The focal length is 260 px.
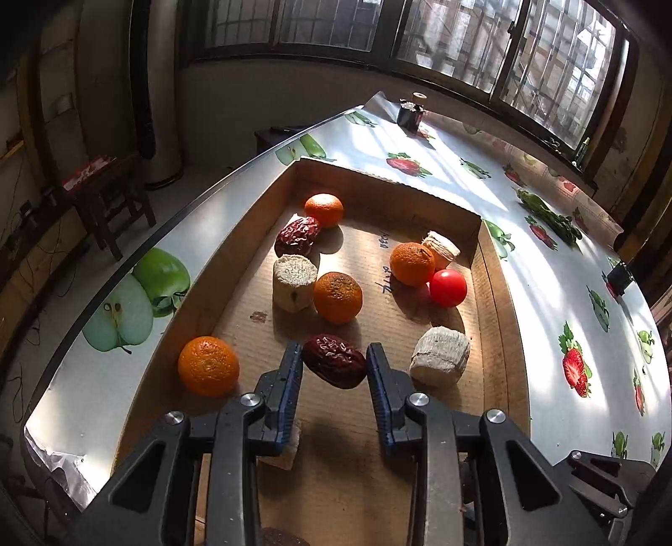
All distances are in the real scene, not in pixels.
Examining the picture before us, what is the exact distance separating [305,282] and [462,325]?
12.8 centimetres

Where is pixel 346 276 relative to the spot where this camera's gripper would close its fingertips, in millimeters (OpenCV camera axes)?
(7, -39, 28)

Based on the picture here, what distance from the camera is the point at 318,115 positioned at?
1181 mm

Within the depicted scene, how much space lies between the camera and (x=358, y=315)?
0.174 metres

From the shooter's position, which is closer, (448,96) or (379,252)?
(379,252)

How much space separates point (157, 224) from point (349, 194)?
4.699 feet

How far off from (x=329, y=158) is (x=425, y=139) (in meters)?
0.309

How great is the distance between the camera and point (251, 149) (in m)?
1.449

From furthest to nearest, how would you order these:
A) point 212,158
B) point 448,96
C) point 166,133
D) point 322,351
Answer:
point 212,158, point 166,133, point 448,96, point 322,351

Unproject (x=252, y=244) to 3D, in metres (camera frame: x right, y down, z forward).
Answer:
(-0.062, -0.029, 0.187)

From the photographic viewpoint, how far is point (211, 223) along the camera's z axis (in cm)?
19.0

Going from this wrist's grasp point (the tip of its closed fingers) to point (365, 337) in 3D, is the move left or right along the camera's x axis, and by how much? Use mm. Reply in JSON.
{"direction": "right", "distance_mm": 20}

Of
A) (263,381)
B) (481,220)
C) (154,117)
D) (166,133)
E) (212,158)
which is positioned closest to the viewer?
(263,381)

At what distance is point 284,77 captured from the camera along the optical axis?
1.050 metres

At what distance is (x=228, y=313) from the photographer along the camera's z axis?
0.159 metres

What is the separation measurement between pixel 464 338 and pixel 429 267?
6.2 centimetres

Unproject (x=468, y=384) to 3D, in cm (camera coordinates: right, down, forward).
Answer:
(9.4, 7.2, 15.4)

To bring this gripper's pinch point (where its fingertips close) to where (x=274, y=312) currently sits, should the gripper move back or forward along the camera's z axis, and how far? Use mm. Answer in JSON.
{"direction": "forward", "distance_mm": 34}

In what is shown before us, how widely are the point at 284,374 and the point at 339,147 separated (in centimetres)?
35.6

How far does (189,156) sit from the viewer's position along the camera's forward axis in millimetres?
1573

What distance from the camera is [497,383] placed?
5.70 inches

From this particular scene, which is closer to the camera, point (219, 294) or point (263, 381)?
point (263, 381)

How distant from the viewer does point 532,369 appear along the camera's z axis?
17.0cm

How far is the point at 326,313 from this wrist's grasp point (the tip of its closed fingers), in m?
0.029

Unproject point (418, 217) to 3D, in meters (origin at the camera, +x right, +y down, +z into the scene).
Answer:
(0.085, -0.066, 0.246)

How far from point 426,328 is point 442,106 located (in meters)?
1.243

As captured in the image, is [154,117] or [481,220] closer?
[481,220]
